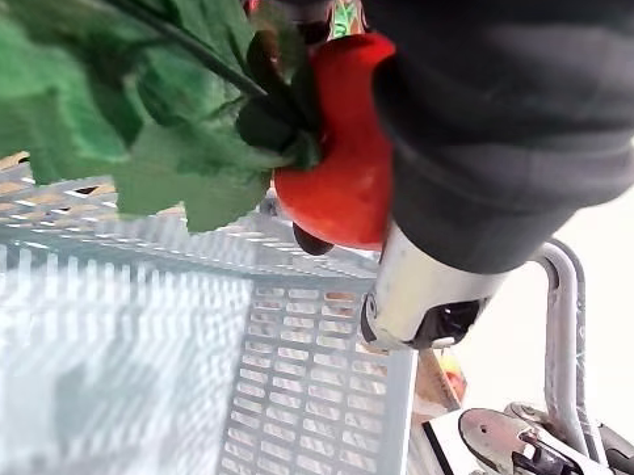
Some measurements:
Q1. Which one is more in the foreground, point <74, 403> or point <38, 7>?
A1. Point <38, 7>.

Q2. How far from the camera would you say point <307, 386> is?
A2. Close to 32.4 cm.

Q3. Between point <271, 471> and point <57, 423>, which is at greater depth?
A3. I'd go with point <271, 471>.

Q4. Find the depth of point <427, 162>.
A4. Close to 6.8 cm.

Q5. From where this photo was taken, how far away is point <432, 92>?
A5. About 6.1 cm.

